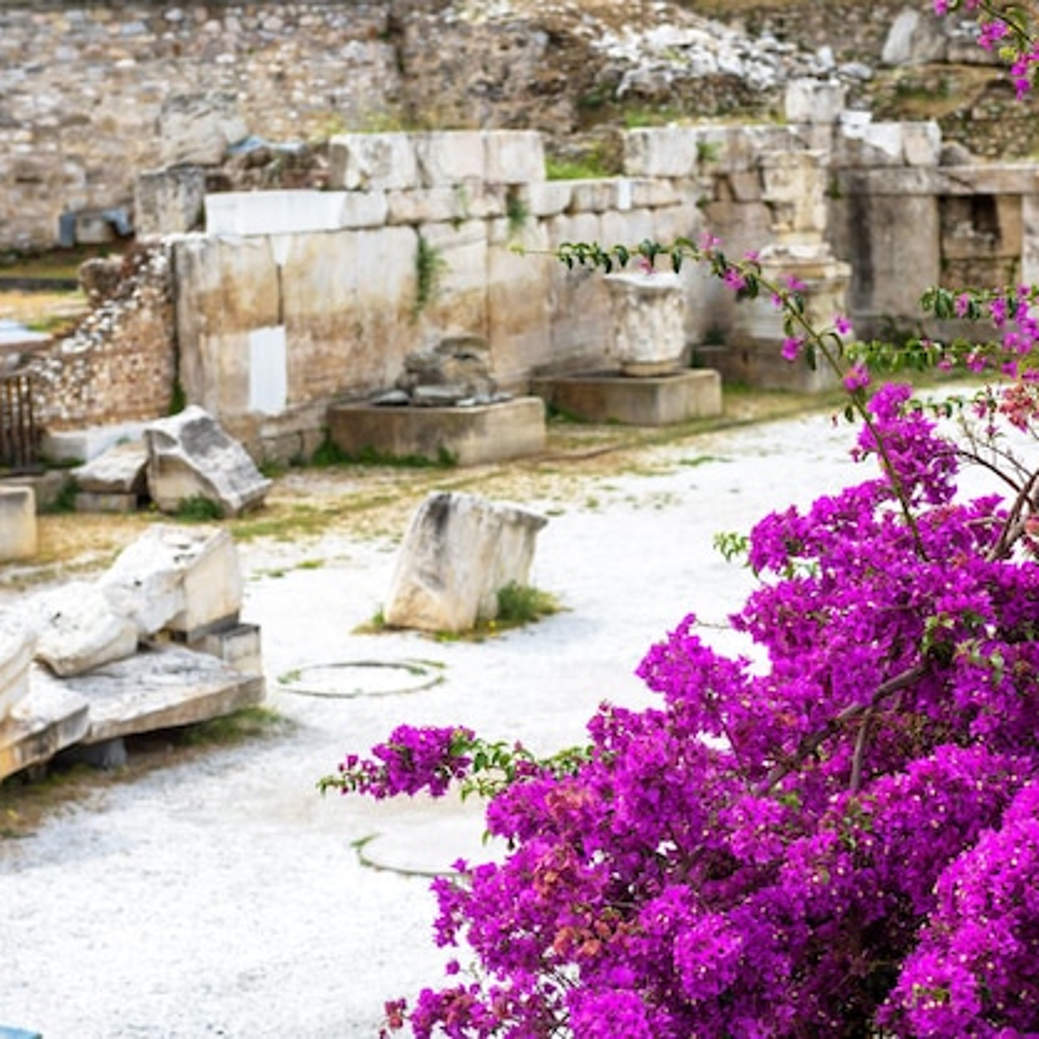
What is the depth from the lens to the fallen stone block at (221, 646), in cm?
990.6
